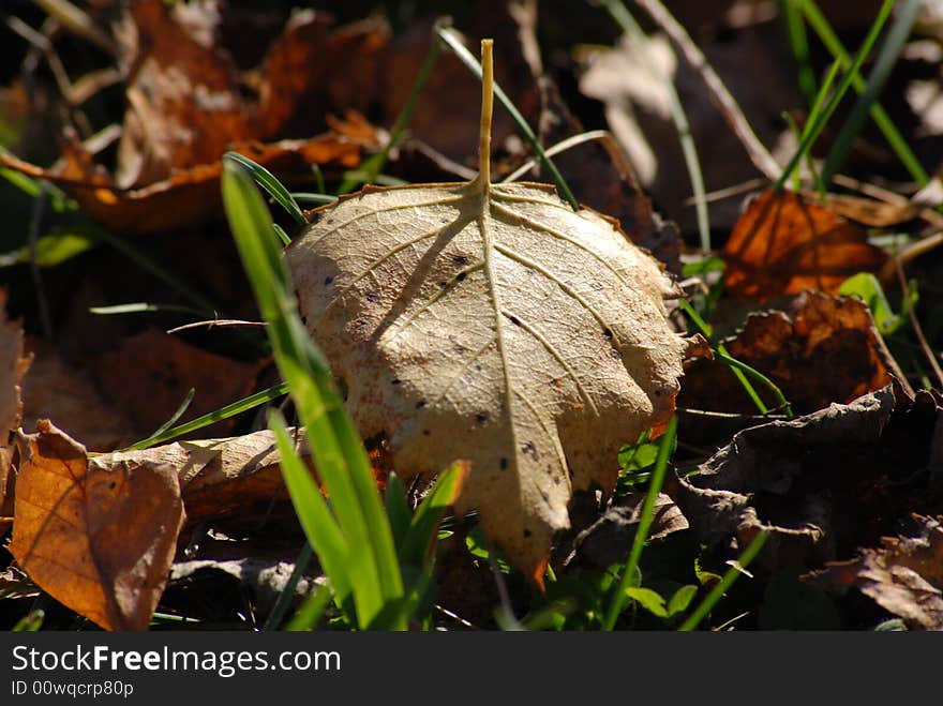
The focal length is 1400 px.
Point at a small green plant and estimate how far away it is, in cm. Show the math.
Location: (342, 464)
Opposite edges: (226, 155), (400, 628)
Span in pixels = sqrt((400 - 226)^2 + (628 - 155)^2) = 504 px
Real span ≈ 5.8 cm
Depth = focal length * real span / span in pixels = 1400 * 5.8 / 504 = 16.1 cm
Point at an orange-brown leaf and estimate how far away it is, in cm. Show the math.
Location: (95, 529)
Opposite edges: (29, 437), (151, 613)
Span in pixels = sqrt((151 - 29)^2 + (613 - 437)^2) = 214 px
Real span ≈ 3.0 cm
Depth = focal length * real span / span in pixels = 1400 * 3.0 / 214 = 19.6 cm
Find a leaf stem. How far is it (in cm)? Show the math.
Location: (485, 116)
Opposite edges: (483, 193), (488, 40)
Span in pixels = sqrt((488 - 483)^2 + (193 - 40)^2) = 153 px
Real span ≈ 2.3 cm
Depth = focal length * real span / span in pixels = 1400 * 2.3 / 153 = 21.0 cm
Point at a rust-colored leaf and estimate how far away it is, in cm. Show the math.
Location: (796, 358)
Opposite edges: (683, 388), (878, 336)
Span in pixels = sqrt((878 - 683)^2 + (388 - 336)^2) = 202 px
Real span ≈ 3.2 cm
Depth = focal length * real span / span in pixels = 1400 * 3.2 / 202 = 22.2 cm
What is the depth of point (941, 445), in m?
0.200
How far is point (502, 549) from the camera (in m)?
0.177
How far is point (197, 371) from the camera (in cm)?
25.3
